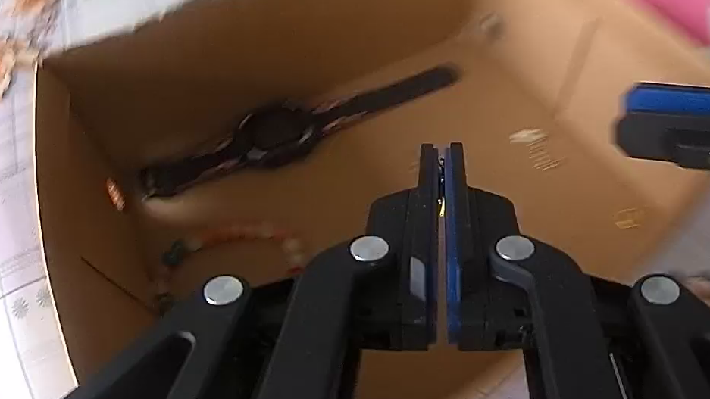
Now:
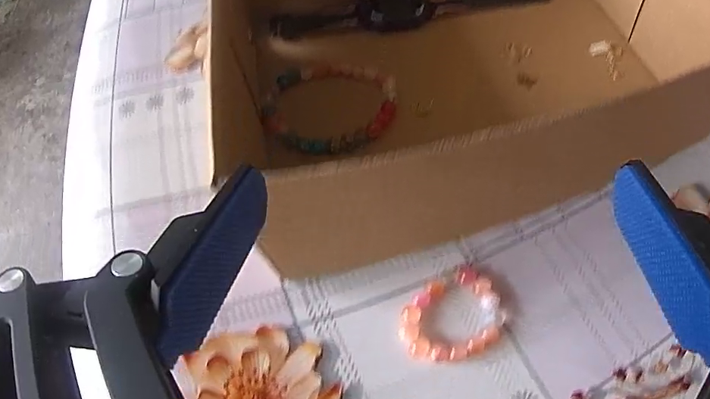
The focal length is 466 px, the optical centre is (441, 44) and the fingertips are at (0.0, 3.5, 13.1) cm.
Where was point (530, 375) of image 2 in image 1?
out of view
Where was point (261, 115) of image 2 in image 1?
[157, 308]
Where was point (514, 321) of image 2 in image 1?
out of view
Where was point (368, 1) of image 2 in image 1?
[243, 132]
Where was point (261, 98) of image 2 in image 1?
[149, 288]
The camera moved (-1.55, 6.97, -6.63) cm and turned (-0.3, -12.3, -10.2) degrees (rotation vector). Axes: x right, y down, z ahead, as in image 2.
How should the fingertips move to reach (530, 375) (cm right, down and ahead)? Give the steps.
In image 1: out of view, so can't triangulate
Depth ~ 18.7 cm
Right of the camera ~ 4.5 cm
Down from the camera ~ 16.6 cm
Offset = (right, down, depth) - fingertips = (4.5, 16.6, 18.7) - (0.0, 3.5, 13.1) = (4.5, 13.1, 5.6) cm
Would closing now pinch that exact spot? no
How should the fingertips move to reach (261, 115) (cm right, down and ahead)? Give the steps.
In image 1: (157, 308)
Lens distortion: too large to triangulate
Depth ~ 28.3 cm
Right of the camera ~ -11.6 cm
Down from the camera ~ 4.6 cm
Offset = (right, down, depth) - fingertips = (-11.6, 4.6, 28.3) - (0.0, 3.5, 13.1) = (-11.6, 1.1, 15.2) cm
Would closing now pinch that exact spot? no
